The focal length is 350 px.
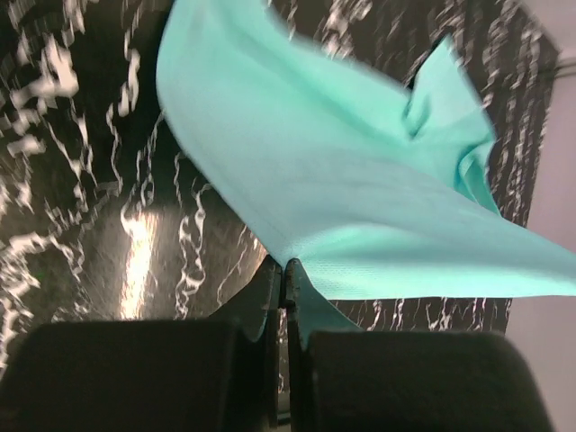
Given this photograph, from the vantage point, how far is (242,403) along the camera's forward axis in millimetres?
52

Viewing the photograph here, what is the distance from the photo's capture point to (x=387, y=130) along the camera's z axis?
453mm

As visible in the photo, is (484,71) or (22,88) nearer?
(22,88)

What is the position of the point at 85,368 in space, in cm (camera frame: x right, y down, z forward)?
(-1.8, 1.3, 3.1)

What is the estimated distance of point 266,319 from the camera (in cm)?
8.1

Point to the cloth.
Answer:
(360, 199)

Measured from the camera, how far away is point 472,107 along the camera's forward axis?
578 millimetres

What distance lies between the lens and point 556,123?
0.794 m

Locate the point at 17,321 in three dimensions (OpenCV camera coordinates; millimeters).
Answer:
(-218, 82, 278)

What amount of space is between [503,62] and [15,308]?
2.615ft

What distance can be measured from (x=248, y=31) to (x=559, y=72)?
810mm

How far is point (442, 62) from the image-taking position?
1.759 feet

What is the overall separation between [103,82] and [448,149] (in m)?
0.473

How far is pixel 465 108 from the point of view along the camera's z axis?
56.7cm

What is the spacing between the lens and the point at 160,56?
12.23 inches

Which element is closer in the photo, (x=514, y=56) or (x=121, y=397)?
(x=121, y=397)

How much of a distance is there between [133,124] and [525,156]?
75.4 centimetres

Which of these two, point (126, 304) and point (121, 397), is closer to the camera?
point (121, 397)
